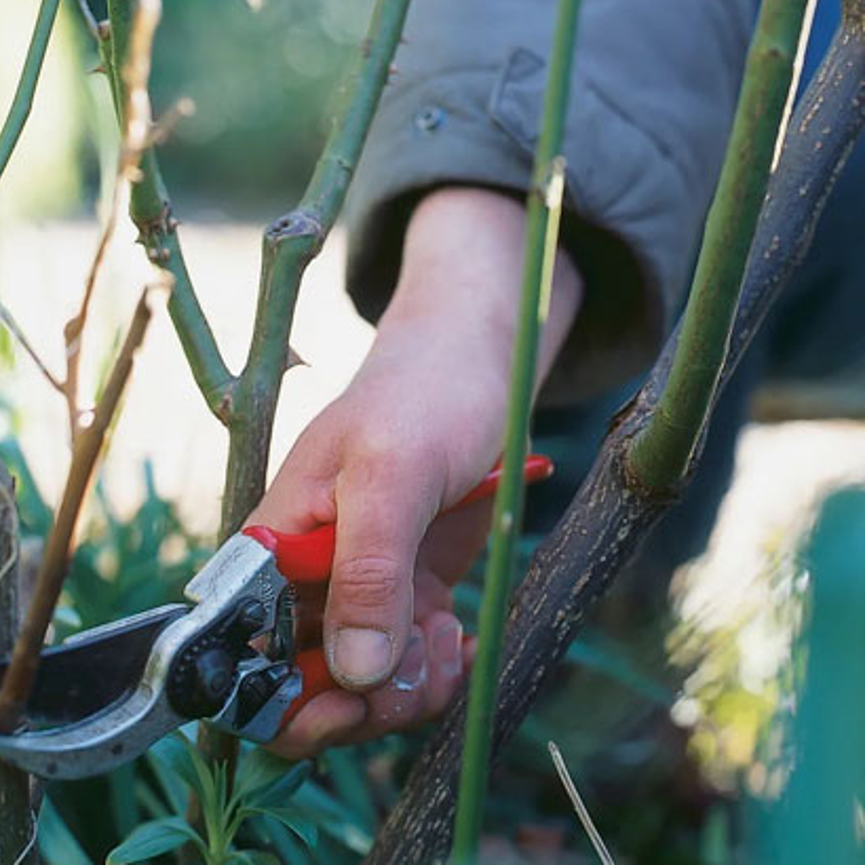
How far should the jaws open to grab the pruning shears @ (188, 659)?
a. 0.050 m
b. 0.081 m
a.
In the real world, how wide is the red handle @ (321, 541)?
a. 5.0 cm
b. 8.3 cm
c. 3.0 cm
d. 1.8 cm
d.
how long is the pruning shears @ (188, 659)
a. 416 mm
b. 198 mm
b.
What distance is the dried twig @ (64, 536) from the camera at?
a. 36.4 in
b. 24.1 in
b.
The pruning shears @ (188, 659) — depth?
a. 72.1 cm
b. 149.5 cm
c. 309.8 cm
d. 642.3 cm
a.
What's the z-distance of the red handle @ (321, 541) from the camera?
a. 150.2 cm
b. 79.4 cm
b.
